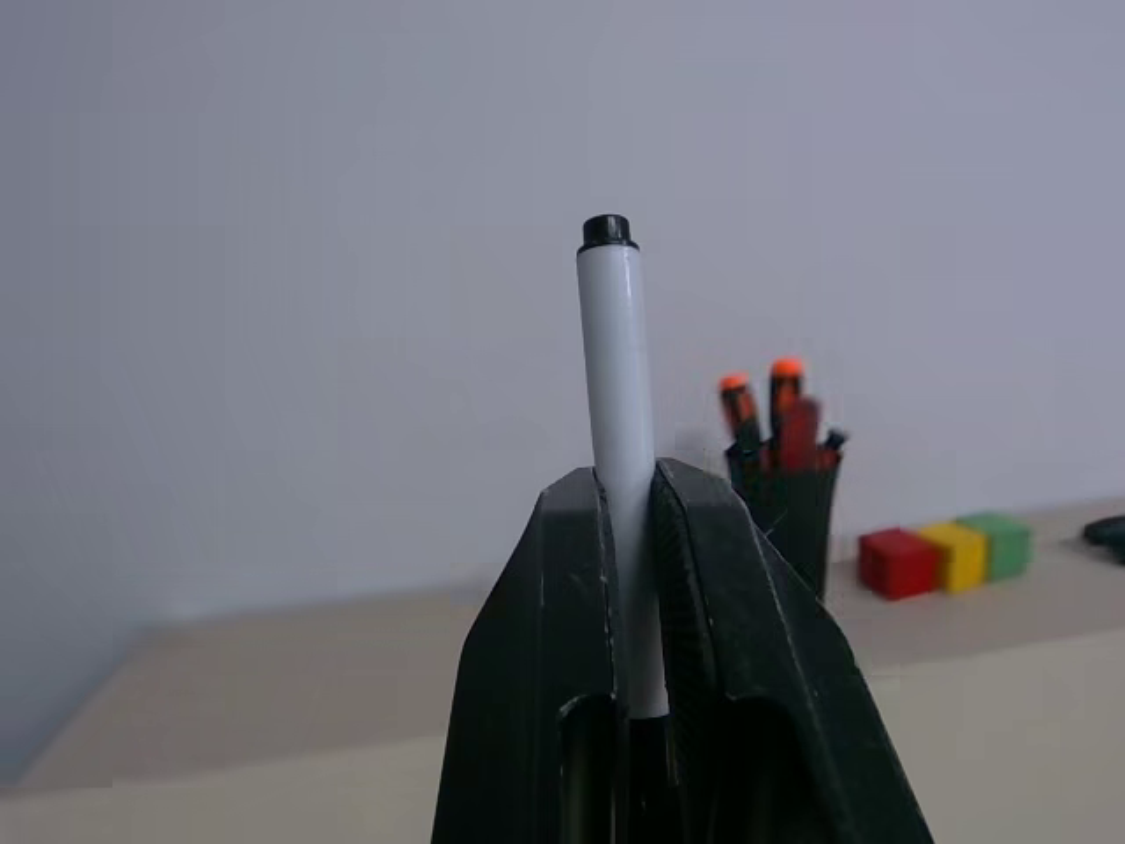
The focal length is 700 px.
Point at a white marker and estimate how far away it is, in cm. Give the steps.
Location: (610, 291)
Opposite edges: (604, 215), (646, 716)
Apparent size = √((646 − 604)² + (716 − 215)²) = 503 px
Physical size ≈ 6.7 cm
Depth = focal length × physical size / apparent size = 700 × 6.7 / 503 = 9.3 cm
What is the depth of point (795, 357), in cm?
58.6
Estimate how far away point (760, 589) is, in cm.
6.7
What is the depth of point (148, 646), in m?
0.52
